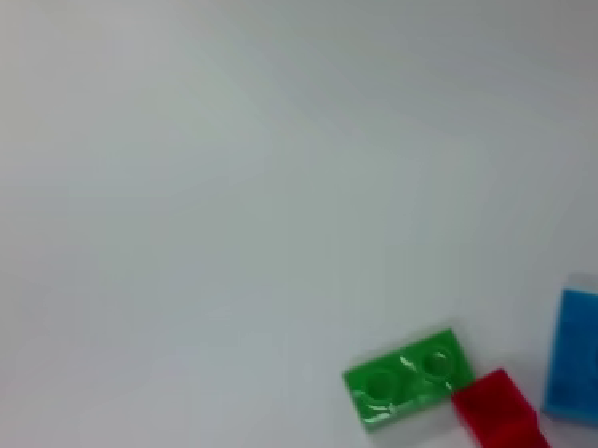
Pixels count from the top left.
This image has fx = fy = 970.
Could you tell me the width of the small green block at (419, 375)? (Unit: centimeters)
1.6 cm
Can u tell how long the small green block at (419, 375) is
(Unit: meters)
0.031 m
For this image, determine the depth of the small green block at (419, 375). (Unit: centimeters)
24.8 cm
